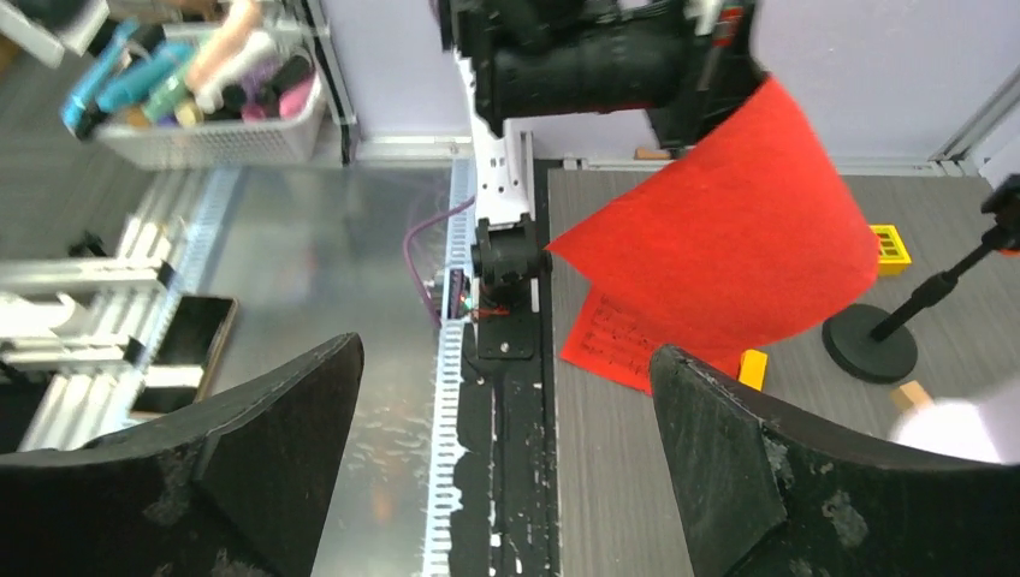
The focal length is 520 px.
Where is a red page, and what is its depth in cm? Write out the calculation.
Pixel: (734, 245)
Endpoints: (644, 314), (835, 172)
Size in pixels = sqrt((835 - 644)**2 + (314 - 172)**2) = 238 px
Physical size ~ 18.0 cm
Distance = focal length * physical size / size in pixels = 520 * 18.0 / 238 = 39.3 cm
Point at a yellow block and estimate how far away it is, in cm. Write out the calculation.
Pixel: (894, 257)
Endpoints: (888, 225), (896, 275)
Size in pixels = sqrt((896 - 888)**2 + (275 - 225)**2) = 51 px
Physical size ~ 7.1 cm
Distance = focal length * physical size / size in pixels = 520 * 7.1 / 51 = 72.4 cm
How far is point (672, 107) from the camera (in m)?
0.309
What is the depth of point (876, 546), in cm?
5.9
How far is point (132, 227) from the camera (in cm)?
76.0
